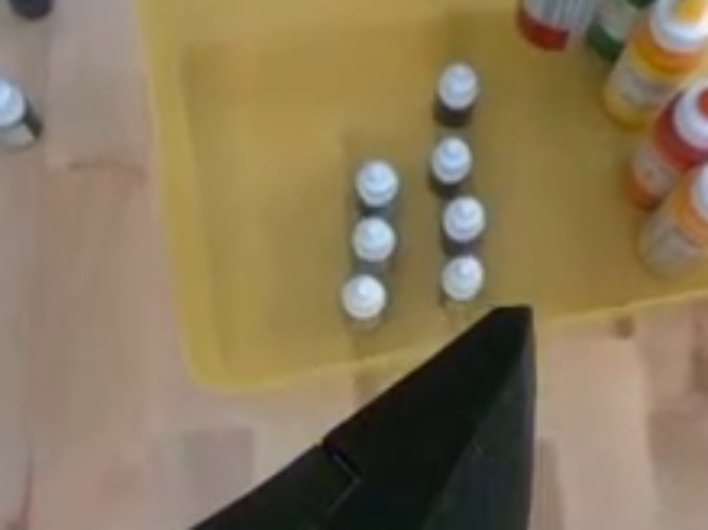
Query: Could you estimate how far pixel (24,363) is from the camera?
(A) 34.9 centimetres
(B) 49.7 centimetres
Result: B
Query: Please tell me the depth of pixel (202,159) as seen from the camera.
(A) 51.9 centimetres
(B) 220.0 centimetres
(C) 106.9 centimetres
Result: A
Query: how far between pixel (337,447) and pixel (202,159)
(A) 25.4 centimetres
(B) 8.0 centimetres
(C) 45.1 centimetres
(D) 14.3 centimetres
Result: C
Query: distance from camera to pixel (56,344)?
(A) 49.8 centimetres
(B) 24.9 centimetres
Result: A
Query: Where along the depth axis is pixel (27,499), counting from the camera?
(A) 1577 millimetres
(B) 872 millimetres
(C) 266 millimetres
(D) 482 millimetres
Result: D
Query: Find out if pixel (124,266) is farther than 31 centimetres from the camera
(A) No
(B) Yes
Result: B
